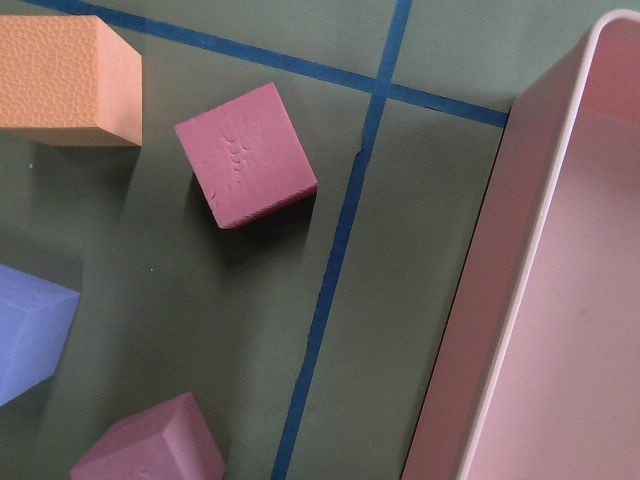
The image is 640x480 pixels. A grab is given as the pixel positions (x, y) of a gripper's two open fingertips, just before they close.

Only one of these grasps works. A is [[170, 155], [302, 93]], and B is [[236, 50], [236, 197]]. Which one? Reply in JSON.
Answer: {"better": "A", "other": "finger_hits_object"}

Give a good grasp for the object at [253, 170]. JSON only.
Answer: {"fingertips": [[192, 191], [315, 133]]}

